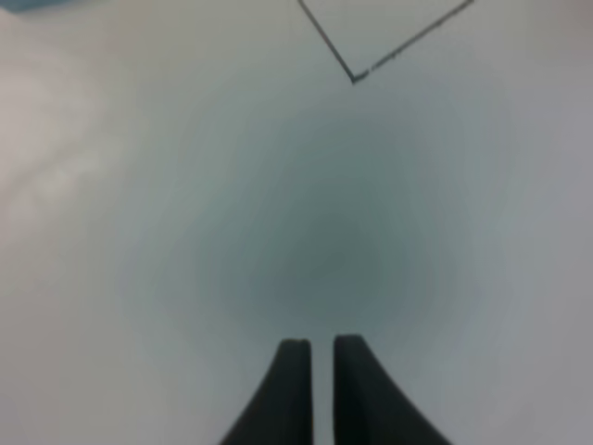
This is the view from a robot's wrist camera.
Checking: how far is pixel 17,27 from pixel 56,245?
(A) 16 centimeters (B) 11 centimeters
B

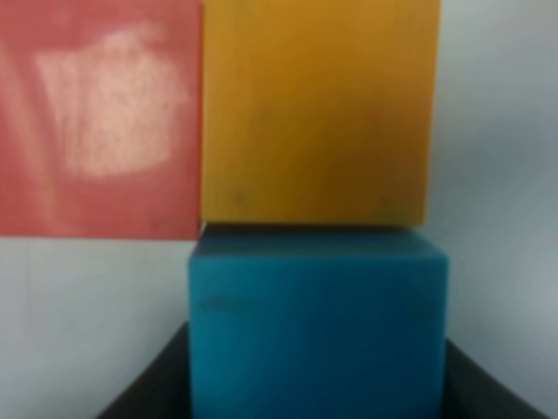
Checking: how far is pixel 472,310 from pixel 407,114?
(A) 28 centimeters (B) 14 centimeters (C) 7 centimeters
C

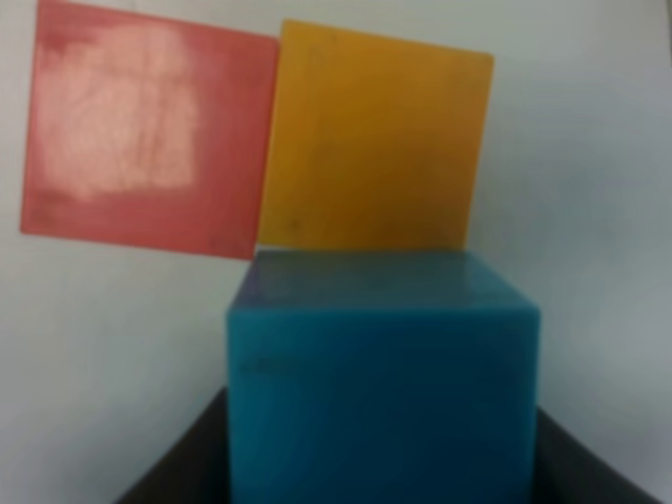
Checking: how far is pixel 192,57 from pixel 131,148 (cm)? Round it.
2 centimeters

